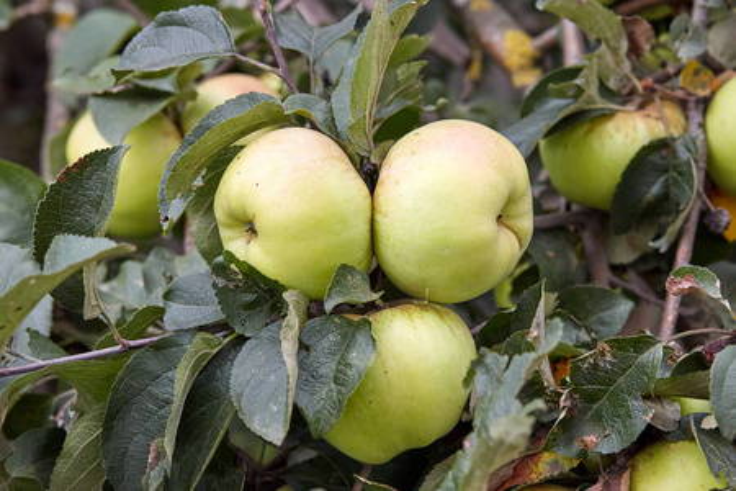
What is the depth value of the green leaf at (77, 215)? About 52.3cm
For a two-finger grasp, how wide is the apple at (452, 211)? About 7.8cm
What distance is the apple at (452, 211) from the camera at? About 49.0cm
Find the real distance, not the image one, between the green leaf at (77, 215) and the apple at (452, 211). About 16.9cm
